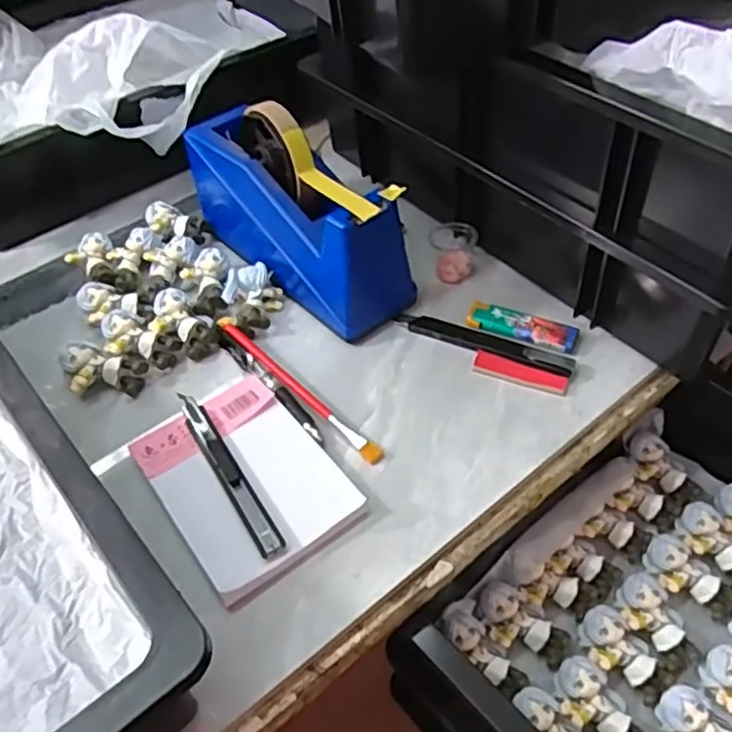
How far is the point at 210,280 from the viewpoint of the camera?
516 mm

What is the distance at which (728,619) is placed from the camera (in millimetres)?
463

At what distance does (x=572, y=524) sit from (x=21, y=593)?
1.186 feet

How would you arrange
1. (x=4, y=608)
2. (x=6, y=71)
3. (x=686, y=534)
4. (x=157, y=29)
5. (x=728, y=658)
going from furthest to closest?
(x=6, y=71) → (x=157, y=29) → (x=686, y=534) → (x=728, y=658) → (x=4, y=608)

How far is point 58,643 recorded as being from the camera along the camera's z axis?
0.353 metres

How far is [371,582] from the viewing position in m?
0.368

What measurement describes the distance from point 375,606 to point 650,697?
20.7 cm

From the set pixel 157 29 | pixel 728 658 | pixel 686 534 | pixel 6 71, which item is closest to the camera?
pixel 728 658

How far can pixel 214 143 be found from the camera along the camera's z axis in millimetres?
502

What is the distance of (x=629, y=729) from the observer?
1.340 ft

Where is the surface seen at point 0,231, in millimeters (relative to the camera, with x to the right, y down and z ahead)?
(-344, -126, 634)

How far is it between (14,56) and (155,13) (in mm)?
180

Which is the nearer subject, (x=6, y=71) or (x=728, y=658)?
(x=728, y=658)

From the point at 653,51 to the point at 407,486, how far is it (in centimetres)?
26.6

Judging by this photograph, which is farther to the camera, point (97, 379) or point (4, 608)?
point (97, 379)

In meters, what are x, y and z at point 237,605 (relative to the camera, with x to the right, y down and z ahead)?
(-0.069, 0.130, 0.365)

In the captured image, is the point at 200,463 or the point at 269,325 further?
the point at 269,325

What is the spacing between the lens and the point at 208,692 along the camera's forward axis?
1.090ft

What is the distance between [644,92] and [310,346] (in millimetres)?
268

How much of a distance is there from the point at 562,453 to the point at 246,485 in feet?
0.642

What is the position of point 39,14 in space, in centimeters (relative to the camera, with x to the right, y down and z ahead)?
(-36.3, -39.1, 75.0)

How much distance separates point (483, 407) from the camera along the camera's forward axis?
0.445 metres

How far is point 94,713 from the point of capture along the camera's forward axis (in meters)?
0.246
